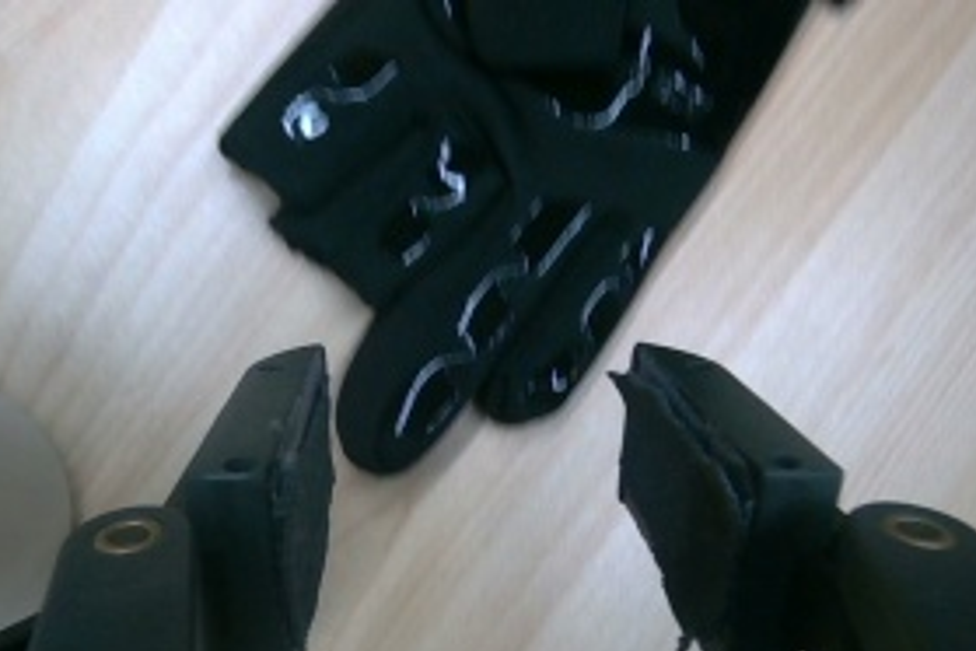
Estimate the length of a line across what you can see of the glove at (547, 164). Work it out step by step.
Real size ~ 11.8 cm
Edges: (316, 259), (766, 75)
Size in the image = sqrt((766 - 316)**2 + (259 - 75)**2) = 486 px
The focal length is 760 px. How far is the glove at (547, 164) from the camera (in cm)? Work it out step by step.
Depth = focal length * real size / size in the image = 760 * 11.8 / 486 = 18.5 cm
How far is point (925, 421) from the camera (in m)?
0.187
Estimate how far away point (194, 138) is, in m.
0.181
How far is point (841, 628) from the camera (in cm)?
7.5
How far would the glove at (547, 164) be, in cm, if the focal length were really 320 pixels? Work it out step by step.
Depth = focal length * real size / size in the image = 320 * 11.8 / 486 = 7.8 cm
